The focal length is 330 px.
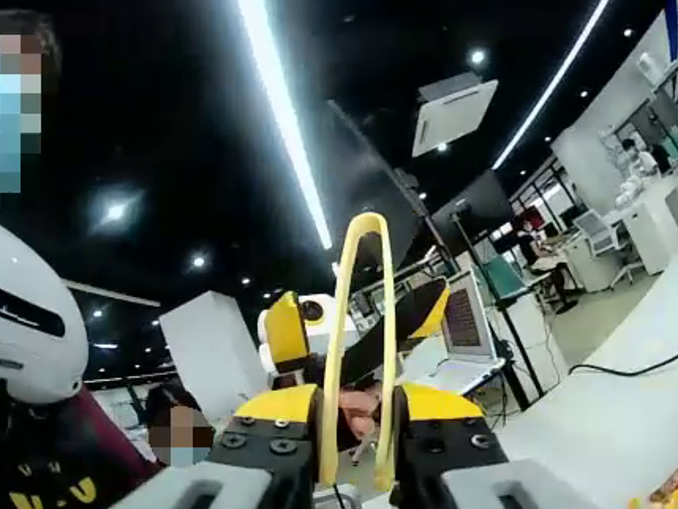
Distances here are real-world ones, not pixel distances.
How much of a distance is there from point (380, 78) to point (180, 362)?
4.66 m

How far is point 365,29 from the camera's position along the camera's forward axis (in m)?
2.12

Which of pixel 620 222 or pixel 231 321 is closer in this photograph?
pixel 620 222

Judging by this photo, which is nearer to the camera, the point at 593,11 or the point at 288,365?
the point at 288,365

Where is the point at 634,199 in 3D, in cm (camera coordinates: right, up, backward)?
(328.1, 55.7, -257.9)

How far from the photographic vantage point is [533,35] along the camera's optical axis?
8.299 ft

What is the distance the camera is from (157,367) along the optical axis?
5.70 m

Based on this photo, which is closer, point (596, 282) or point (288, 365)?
point (288, 365)

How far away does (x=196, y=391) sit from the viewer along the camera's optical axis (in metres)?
4.31

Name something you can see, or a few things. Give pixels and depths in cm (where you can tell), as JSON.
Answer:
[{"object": "black cable", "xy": [675, 358]}, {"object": "white table", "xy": [599, 429], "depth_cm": 35.6}]

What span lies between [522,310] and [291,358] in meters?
2.08

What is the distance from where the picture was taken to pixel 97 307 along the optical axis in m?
3.96

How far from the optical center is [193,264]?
4219 millimetres

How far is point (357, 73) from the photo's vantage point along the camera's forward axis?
2.52 m

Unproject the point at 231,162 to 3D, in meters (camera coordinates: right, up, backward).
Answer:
(-0.992, 0.834, -2.857)

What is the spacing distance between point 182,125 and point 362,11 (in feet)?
5.31

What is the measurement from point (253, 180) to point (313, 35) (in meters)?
1.61

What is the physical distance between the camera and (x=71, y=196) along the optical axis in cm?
226.1
